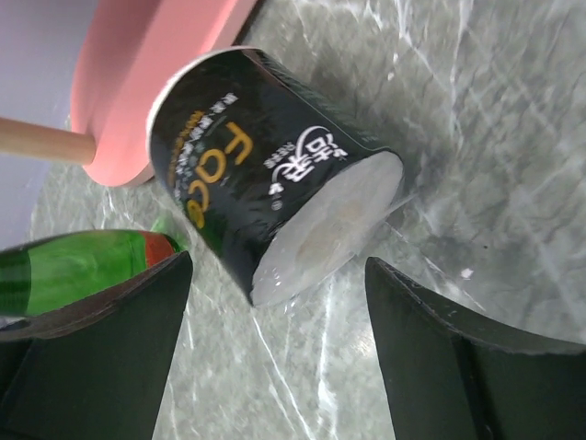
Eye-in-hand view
Operator: Which is the far one, the spot at pixel (529, 170) or the spot at pixel (97, 19)?
Robot: The spot at pixel (97, 19).
Operator: I'm wondering how far the spot at pixel (565, 145) is from the spot at pixel (516, 107).
Robot: 2.9 centimeters.
Operator: Give me the range from the camera to the spot at pixel (517, 173).
Robot: 17.8 centimeters.
Operator: Compute the depth of the spot at pixel (286, 157) in camera coordinates.
Robot: 14.3 centimeters.
Operator: Is it the case that the spot at pixel (516, 107) is closer to the camera than the spot at pixel (228, 164)? True or false?
Robot: False.
Operator: Can you tell how far the spot at pixel (565, 145) is from the camera?
Robot: 16.8 centimeters.
Operator: how far is the spot at pixel (97, 19) from the spot at pixel (529, 170) in real life
Robot: 39.5 centimeters.
Operator: Any idea how far the spot at pixel (228, 164) is from the spot at pixel (286, 157)?
Robot: 2.6 centimeters.
